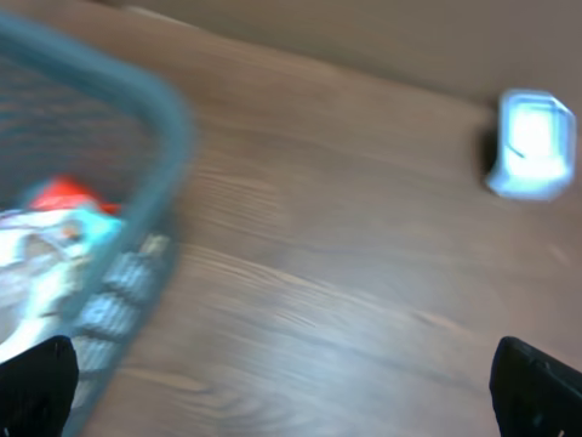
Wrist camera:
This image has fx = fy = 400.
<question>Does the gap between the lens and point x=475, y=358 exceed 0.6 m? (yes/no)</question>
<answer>no</answer>
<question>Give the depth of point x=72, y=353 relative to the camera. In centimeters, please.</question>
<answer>9.4 cm</answer>
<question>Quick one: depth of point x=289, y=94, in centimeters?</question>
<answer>65.2 cm</answer>
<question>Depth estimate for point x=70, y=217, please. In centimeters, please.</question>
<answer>46.2 cm</answer>
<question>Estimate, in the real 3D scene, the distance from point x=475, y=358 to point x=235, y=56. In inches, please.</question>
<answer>23.2 in</answer>
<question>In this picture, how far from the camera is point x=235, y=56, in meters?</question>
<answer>0.674 m</answer>
